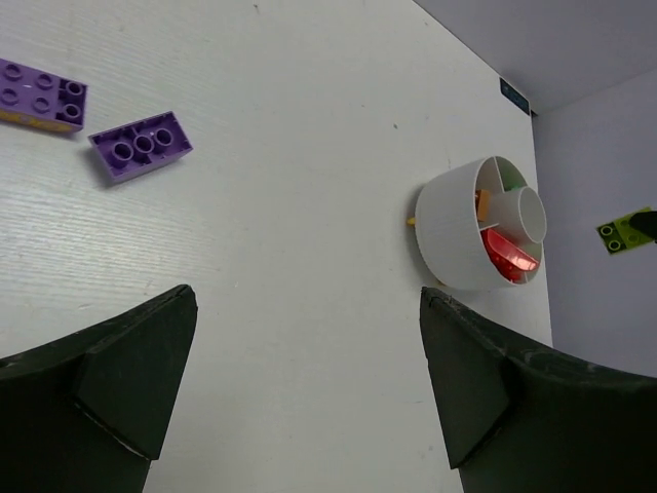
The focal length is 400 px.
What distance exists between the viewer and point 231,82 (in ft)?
1.175

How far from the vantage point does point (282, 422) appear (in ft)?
1.098

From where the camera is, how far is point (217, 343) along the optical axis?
12.25 inches

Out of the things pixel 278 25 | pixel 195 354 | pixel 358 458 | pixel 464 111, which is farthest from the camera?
pixel 464 111

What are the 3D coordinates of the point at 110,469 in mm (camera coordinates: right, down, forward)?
(-48, 50, 91)

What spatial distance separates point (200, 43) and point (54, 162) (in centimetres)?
16.3

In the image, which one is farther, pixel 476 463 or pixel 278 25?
pixel 278 25

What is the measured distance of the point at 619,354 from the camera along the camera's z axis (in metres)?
0.639

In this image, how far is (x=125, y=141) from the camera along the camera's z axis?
281mm

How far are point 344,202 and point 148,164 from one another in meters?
0.202

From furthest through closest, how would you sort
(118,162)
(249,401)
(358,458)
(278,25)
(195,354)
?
(278,25) > (358,458) > (249,401) > (195,354) > (118,162)

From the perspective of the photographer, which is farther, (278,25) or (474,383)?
(278,25)

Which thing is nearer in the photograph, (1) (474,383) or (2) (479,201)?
(1) (474,383)

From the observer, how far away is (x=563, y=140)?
77.2 cm

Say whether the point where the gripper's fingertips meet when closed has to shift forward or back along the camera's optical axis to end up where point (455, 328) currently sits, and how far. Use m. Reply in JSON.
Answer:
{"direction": "back", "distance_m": 0.041}

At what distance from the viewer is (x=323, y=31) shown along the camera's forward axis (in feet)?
1.456

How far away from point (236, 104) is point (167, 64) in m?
0.063

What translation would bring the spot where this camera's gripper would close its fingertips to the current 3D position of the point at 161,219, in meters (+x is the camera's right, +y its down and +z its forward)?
(-0.113, -0.040, 0.151)

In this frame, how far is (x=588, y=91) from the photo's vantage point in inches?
29.19

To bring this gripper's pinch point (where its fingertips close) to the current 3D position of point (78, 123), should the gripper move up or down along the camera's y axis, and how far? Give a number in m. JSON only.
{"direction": "up", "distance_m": 0.100}

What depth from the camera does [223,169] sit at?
0.339 meters

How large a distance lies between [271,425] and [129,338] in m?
0.259

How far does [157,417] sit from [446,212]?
1.193ft

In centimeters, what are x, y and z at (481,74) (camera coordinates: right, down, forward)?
(27.0, -29.4, 66.9)

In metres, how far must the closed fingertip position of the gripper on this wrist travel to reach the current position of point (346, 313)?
0.254

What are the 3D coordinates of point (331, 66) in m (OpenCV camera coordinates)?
(0.011, -0.203, 0.442)

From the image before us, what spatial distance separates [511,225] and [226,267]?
288mm
